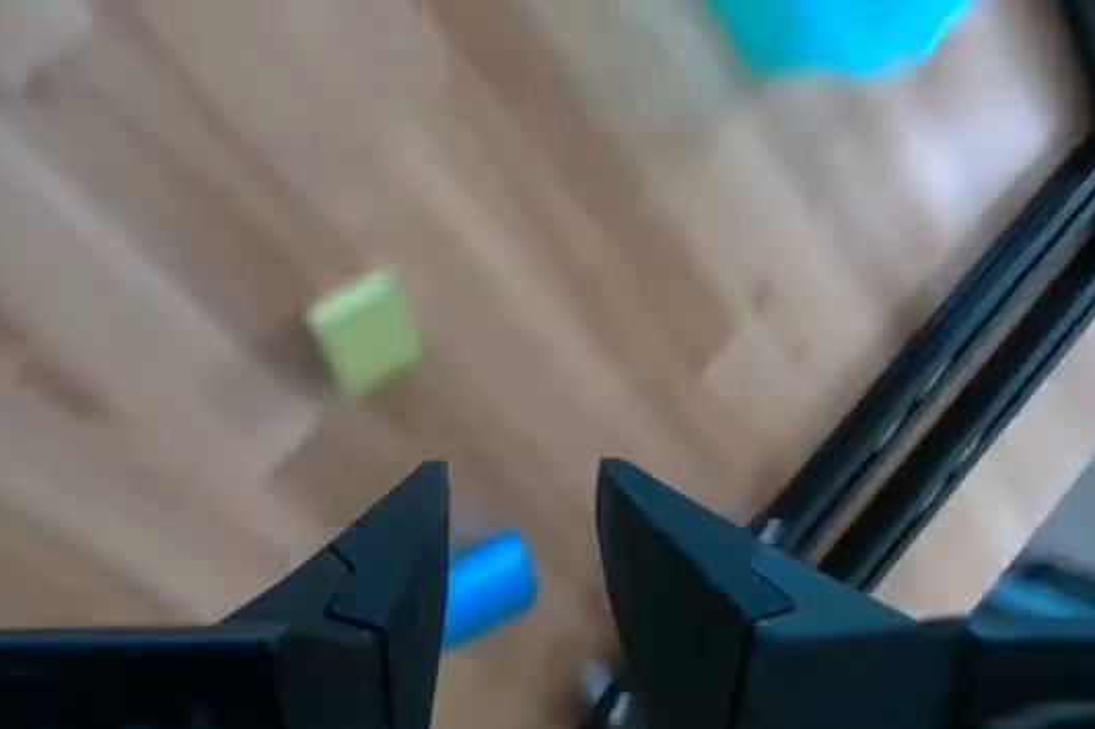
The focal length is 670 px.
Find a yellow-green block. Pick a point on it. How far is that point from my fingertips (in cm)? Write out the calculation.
Where the fingertips would meet: at (530, 487), depth ≈ 10.9 cm
Yellow-green block: at (361, 326), depth ≈ 22.6 cm
Ahead = object depth - fingertip depth = 22.6 - 10.9 = 11.7 cm
Right of the fingertips ≈ -4.6 cm
Down from the fingertips ≈ -3.4 cm
Total distance = √(ahead² + right² + down²) = √(11.7² + (-4.6)² + (-3.4)²) = 13.0 cm
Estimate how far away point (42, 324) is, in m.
0.22
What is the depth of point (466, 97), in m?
0.25
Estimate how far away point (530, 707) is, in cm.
30.9
